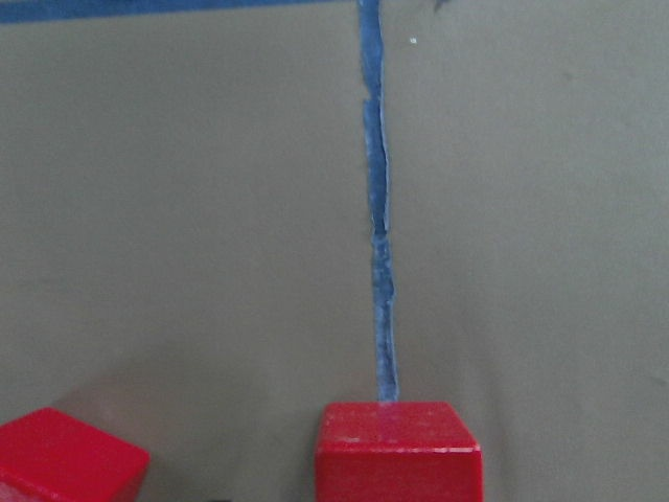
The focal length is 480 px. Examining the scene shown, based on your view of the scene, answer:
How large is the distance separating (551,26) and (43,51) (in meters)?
0.214

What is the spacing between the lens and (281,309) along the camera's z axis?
196 mm

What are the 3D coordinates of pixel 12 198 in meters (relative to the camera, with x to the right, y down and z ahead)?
(-0.136, -0.021, 0.202)

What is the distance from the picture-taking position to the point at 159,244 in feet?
0.653

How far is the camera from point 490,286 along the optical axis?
195mm

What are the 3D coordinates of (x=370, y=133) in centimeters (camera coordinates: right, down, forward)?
(1.4, -4.8, 19.9)

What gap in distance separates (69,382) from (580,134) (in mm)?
232

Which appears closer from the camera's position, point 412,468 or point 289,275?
point 412,468

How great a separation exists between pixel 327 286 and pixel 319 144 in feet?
0.191

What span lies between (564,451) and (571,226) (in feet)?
0.293

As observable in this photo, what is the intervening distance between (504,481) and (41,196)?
22.1 centimetres

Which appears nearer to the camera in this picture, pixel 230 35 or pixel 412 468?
pixel 412 468

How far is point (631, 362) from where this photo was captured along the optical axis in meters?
0.192

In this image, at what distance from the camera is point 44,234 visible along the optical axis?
20.1cm

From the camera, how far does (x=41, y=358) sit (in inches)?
7.79

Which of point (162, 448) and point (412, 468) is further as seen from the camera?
point (162, 448)

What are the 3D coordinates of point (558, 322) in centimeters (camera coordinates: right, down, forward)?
(8.9, 2.9, 19.3)

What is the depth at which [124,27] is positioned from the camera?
0.204 meters

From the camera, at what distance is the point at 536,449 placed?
0.626 ft

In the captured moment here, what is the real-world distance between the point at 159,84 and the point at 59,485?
0.153 metres

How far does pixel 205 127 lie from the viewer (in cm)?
20.1
